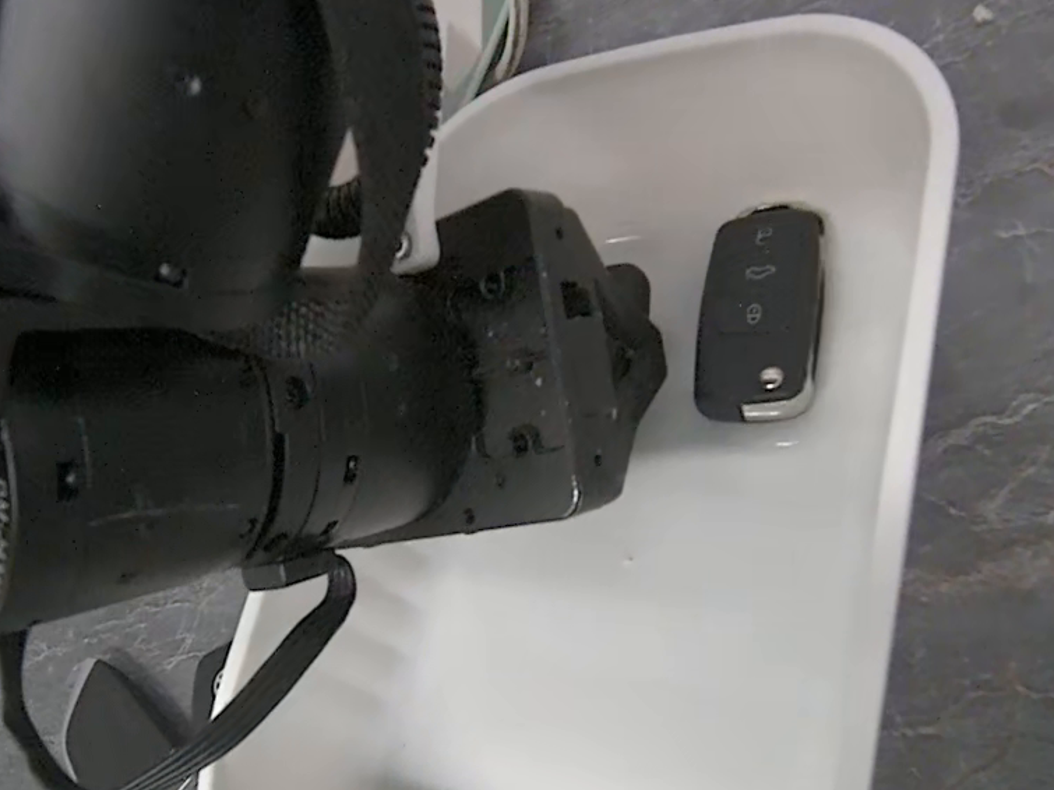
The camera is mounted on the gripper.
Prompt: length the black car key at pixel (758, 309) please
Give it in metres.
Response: 0.07 m.

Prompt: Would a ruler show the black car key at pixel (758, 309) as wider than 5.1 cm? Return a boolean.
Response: False

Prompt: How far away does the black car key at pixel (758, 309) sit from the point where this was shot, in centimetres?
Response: 27 cm.

